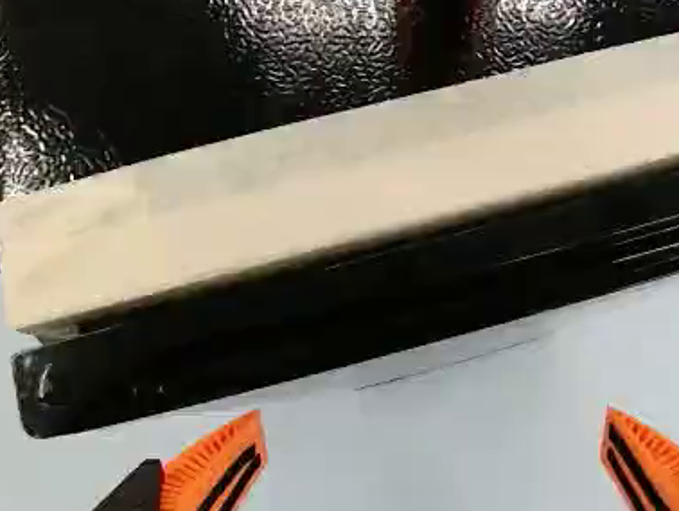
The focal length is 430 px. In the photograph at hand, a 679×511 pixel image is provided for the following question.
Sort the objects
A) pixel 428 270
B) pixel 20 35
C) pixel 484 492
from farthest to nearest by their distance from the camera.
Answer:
1. pixel 484 492
2. pixel 20 35
3. pixel 428 270

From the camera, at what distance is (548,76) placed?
0.560 ft

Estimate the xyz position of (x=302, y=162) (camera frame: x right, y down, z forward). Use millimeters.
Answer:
(-13, -34, 177)

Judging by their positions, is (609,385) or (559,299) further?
(609,385)

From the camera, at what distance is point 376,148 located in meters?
0.17

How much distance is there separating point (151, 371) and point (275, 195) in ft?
0.26

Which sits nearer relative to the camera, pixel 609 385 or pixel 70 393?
pixel 70 393

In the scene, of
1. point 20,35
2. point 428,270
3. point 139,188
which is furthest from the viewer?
point 20,35

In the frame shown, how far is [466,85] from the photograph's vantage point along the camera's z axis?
0.18 metres

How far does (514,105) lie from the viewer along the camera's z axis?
6.65 inches

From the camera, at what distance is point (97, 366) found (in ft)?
0.57

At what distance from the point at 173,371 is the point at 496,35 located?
185 millimetres

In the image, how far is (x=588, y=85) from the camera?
166 millimetres

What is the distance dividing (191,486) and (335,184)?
0.11m

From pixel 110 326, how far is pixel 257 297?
5.5cm

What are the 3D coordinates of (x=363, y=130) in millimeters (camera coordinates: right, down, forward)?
(11, -47, 177)

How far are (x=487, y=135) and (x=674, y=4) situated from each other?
0.336ft

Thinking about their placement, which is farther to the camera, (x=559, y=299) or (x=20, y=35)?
(x=20, y=35)

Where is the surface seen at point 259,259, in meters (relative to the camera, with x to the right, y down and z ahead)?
(-0.028, 0.002, 0.168)

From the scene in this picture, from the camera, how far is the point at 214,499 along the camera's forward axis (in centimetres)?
14.4

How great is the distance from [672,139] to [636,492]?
133 mm

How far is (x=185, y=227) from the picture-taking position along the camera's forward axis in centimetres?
17.7

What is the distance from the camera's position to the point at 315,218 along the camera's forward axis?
0.17 metres
